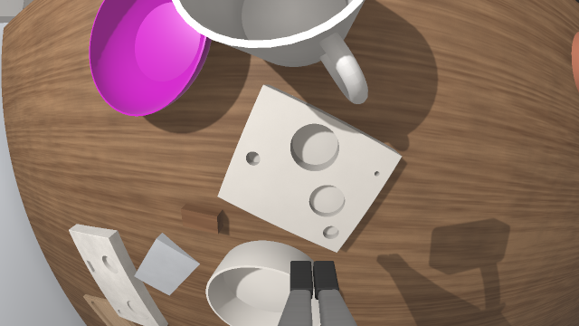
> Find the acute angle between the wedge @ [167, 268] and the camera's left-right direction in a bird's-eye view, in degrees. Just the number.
49
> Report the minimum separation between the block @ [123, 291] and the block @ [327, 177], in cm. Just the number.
19.6
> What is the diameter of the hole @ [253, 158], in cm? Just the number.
1.2
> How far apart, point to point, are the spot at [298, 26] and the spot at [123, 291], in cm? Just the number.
42.9
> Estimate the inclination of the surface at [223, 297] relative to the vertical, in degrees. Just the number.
5
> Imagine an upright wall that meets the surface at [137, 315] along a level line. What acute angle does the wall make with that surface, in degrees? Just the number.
86
